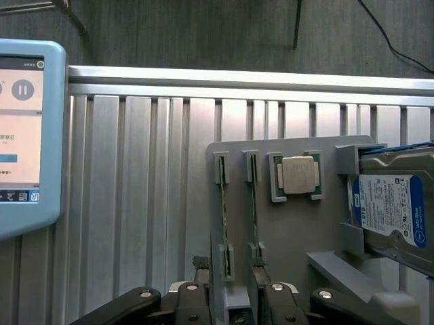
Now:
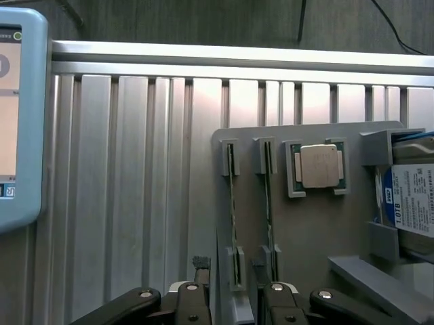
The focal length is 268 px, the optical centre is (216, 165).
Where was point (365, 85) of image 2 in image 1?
[340, 104]
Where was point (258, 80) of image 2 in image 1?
[247, 100]
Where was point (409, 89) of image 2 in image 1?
[378, 107]
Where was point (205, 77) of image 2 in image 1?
[201, 97]
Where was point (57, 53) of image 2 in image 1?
[72, 77]
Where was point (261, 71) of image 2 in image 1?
[249, 91]
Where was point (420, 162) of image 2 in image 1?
[379, 173]
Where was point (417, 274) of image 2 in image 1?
[383, 268]
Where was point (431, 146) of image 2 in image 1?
[386, 161]
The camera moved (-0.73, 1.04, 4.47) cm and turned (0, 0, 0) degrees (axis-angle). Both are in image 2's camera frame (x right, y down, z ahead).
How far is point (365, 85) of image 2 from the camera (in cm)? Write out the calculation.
Match in image 1: (340, 104)
Lens distortion: small
Corrected for the turn = (340, 104) rotated by (0, 0, 0) degrees = (340, 104)
Disparity in x = 340 - 365 = -25 px
Pixels from centre = 340 - 216 = 124 px
Depth = (focal length * move right - pixels from centre * move ahead) / disparity = (268 * (-0.73) - 124 * 4.47) / (-25) = (-195.64 - 554.28) / (-25) = -749.92 / (-25) = 30.0 cm
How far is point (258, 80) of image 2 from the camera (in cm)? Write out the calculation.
Match in image 1: (247, 100)
Lens distortion: small
Corrected for the turn = (247, 100) rotated by (0, 0, 0) degrees = (247, 100)
Disparity in y = 100 - 80 = 20 px
Pixels from centre = 100 - 165 = -65 px
Depth = (focal length * move down - pixels from centre * move ahead) / disparity = (268 * 1.04 - (-65) * 4.47) / 20 = (278.72 - (-290.55)) / 20 = 569.27 / 20 = 28.5 cm
